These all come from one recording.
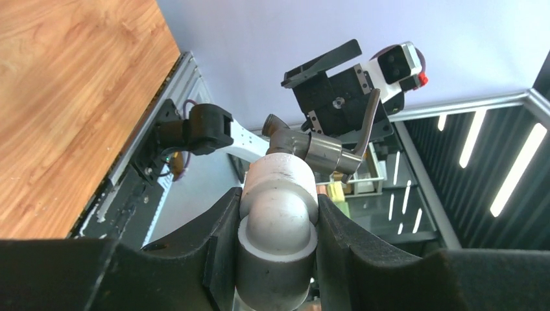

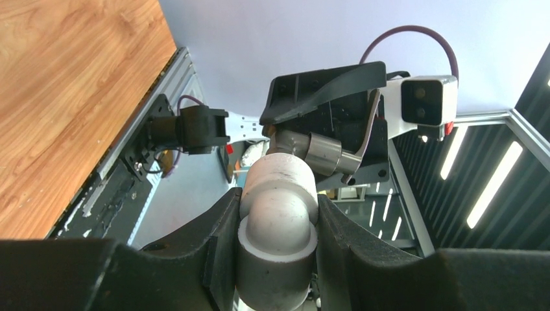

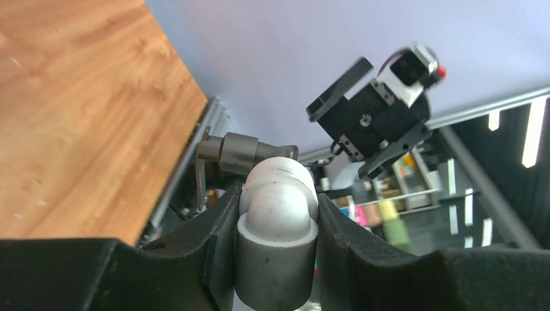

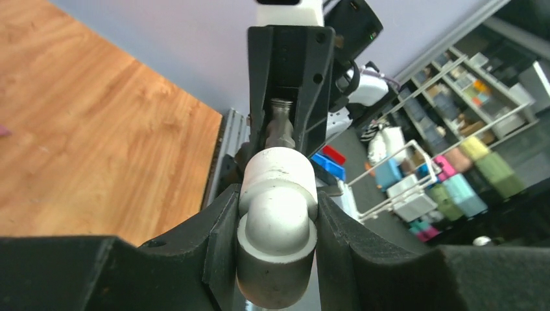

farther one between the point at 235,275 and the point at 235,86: the point at 235,86
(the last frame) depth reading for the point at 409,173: 159.2 inches
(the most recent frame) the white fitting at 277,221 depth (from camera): 4.0 inches
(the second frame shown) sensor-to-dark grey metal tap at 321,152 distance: 9.2 inches
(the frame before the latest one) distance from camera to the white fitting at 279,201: 4.2 inches
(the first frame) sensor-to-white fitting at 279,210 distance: 4.2 inches
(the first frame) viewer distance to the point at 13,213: 11.2 inches
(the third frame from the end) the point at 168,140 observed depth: 20.4 inches
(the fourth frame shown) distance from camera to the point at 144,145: 21.9 inches
